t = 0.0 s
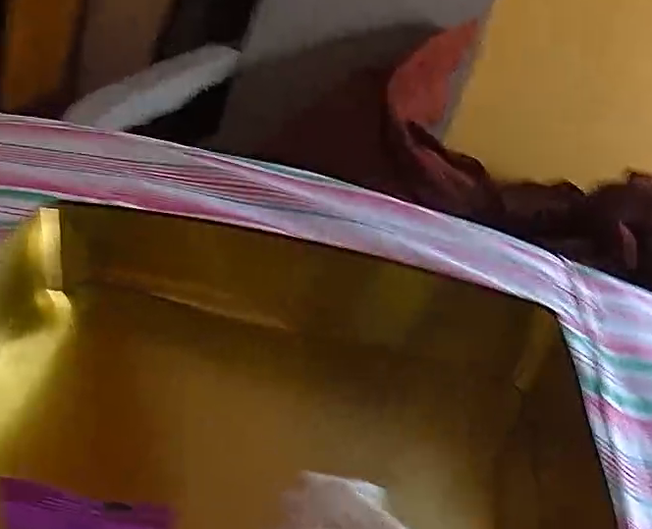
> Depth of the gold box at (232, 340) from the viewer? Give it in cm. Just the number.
29.7
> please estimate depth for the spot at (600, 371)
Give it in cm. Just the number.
33.7
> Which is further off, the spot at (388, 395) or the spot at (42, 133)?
spot at (42, 133)
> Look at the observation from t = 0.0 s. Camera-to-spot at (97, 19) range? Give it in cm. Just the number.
128.3
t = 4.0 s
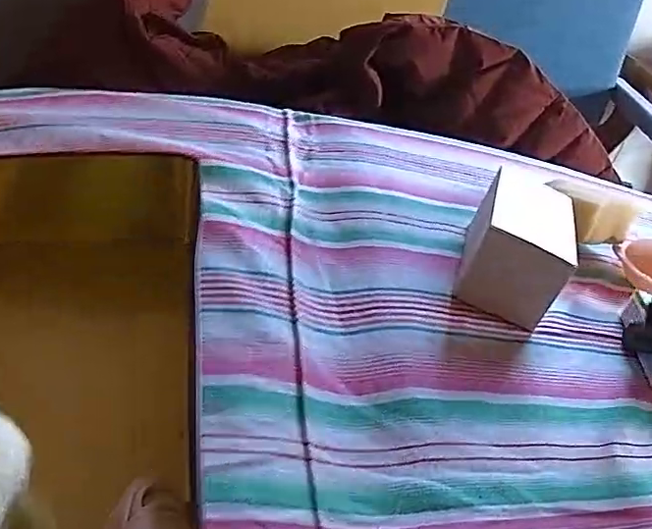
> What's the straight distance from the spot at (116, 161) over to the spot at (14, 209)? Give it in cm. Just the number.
6.3
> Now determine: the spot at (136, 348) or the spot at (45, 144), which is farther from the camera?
spot at (45, 144)
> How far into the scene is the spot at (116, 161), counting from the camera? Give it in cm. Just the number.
28.5
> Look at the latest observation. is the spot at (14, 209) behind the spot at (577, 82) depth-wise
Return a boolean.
false
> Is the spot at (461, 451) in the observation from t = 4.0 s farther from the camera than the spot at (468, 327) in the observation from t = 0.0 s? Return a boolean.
false
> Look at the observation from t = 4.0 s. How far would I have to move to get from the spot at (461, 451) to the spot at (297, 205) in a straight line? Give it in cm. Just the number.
19.5
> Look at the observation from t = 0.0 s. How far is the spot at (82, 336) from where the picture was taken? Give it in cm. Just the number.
28.3
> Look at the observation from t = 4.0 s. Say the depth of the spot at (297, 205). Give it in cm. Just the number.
37.9
